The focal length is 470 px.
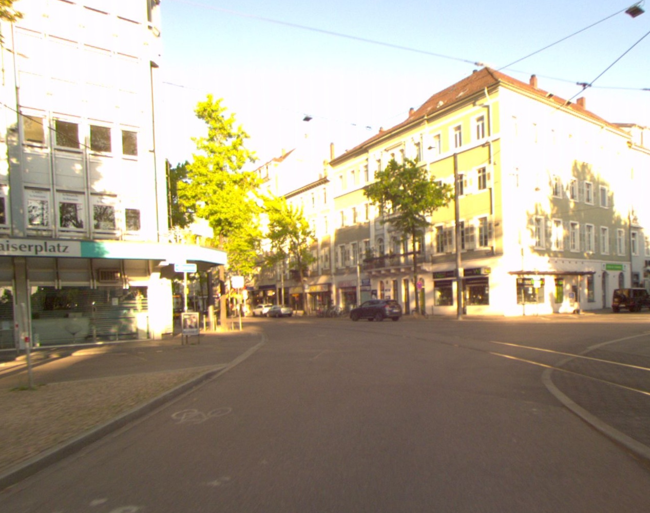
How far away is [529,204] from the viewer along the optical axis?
3550cm

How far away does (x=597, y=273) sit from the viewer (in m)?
40.2

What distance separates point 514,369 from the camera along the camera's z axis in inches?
403

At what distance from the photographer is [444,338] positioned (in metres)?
17.8

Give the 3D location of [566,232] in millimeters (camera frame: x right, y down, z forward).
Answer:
(20628, -2040, 37975)

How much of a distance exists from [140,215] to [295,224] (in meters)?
26.7

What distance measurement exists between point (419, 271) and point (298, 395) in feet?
113

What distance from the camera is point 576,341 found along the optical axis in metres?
14.3

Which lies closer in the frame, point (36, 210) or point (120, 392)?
point (120, 392)

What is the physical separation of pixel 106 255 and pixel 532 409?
675 inches

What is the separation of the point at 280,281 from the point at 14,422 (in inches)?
2290

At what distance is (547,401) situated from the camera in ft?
22.7

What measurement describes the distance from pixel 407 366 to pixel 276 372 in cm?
327

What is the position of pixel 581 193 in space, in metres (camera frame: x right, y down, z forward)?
(22.72, -5.56, 39.53)

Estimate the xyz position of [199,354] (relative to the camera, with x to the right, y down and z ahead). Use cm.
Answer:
(-405, 331, 1587)

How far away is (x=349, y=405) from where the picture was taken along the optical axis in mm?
7226

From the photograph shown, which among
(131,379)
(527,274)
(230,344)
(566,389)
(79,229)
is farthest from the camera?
(527,274)

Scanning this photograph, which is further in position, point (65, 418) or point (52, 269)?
point (52, 269)

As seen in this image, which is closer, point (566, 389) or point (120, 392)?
point (566, 389)

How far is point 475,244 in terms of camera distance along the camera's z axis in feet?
118

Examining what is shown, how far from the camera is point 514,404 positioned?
7.01 meters

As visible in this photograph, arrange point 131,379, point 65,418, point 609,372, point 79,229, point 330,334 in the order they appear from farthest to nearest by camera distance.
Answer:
point 79,229, point 330,334, point 131,379, point 609,372, point 65,418

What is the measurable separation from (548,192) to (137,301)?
31.0 metres
